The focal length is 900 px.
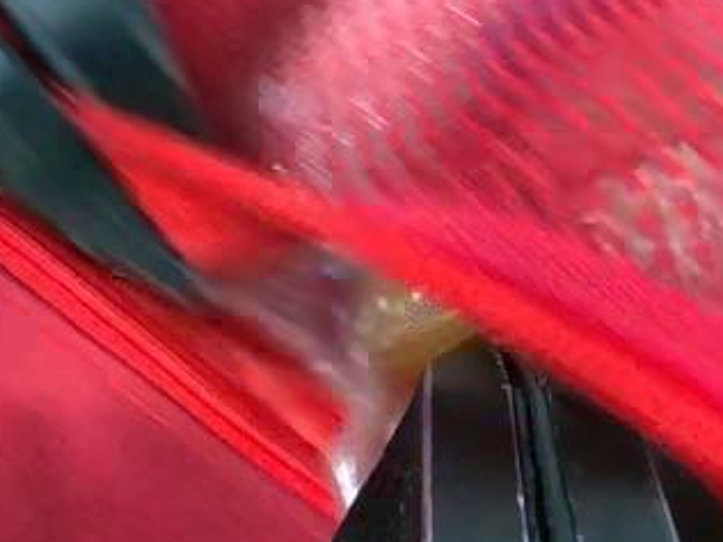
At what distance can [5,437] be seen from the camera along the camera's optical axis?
99mm

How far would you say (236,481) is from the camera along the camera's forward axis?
0.099 meters

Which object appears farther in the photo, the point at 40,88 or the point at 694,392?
the point at 40,88

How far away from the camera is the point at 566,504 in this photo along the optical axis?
0.204 feet

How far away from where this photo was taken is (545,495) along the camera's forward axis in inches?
2.55

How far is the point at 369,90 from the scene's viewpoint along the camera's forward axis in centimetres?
10.2

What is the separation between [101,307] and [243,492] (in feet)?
0.088

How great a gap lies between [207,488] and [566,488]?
0.048 meters

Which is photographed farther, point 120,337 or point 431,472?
point 120,337

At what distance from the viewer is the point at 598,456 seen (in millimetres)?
65

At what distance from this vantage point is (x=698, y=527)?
6.1 cm

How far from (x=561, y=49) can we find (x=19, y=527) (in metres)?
0.077

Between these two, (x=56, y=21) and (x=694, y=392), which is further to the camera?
(x=56, y=21)

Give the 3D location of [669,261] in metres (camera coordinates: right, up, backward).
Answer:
(0.028, 0.001, -0.080)

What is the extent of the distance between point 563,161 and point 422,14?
0.094ft

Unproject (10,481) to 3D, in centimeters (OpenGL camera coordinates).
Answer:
(-3.8, -2.3, -9.7)

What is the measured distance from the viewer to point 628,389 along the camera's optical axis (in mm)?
67

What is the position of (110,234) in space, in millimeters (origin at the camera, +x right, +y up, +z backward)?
(-27, 4, -98)

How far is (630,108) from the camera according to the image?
90 mm
